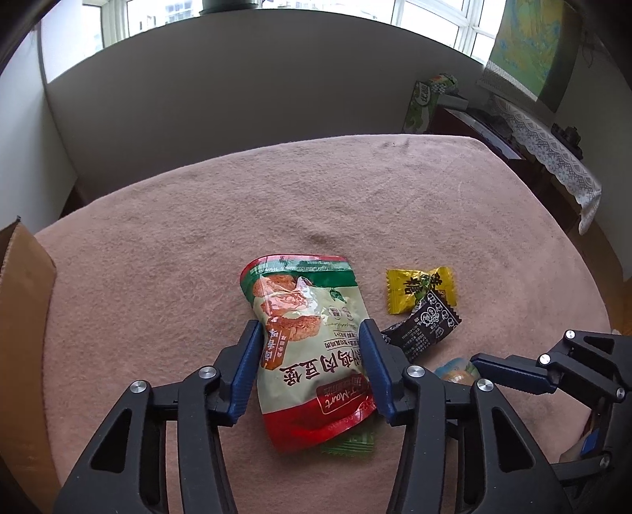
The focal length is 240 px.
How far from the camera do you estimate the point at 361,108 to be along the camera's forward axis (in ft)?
2.181

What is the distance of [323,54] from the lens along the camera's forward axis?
1.572 feet

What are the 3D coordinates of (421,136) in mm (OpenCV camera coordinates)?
(153, -177, 282)

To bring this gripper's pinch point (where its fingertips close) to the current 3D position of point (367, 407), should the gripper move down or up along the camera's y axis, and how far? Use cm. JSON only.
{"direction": "down", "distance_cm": 3.0}

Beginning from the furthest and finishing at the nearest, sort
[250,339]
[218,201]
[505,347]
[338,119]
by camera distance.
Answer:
[338,119]
[218,201]
[505,347]
[250,339]

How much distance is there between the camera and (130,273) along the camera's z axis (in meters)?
0.135

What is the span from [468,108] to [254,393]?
1129 millimetres

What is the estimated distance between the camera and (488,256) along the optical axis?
0.552ft

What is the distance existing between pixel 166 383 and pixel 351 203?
17.7 centimetres

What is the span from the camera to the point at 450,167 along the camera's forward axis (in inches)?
9.54

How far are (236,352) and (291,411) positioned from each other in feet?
0.110

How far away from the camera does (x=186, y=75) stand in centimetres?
39.3

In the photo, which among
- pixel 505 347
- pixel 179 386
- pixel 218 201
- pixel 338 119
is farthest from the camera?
pixel 338 119

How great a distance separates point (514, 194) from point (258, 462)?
390 millimetres

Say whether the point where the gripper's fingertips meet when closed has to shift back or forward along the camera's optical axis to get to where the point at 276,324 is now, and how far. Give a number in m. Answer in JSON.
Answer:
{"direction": "back", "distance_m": 0.024}

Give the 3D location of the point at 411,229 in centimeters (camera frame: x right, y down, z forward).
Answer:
(7.8, -2.6, 17.7)

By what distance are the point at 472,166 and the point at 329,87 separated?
20.50 inches

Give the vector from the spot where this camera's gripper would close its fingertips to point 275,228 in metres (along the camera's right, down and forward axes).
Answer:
(-0.025, -0.058, 0.035)

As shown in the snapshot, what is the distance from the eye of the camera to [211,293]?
13.4 centimetres

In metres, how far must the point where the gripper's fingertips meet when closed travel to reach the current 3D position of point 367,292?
0.040

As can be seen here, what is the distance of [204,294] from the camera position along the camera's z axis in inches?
5.26

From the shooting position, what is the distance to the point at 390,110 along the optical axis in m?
0.702

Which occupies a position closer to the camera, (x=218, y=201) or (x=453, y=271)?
(x=453, y=271)

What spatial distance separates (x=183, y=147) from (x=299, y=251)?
0.605m

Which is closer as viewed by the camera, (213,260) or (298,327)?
(298,327)

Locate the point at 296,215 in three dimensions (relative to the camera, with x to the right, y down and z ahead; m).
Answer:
(-0.011, -0.034, 0.173)

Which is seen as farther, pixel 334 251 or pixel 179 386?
pixel 334 251
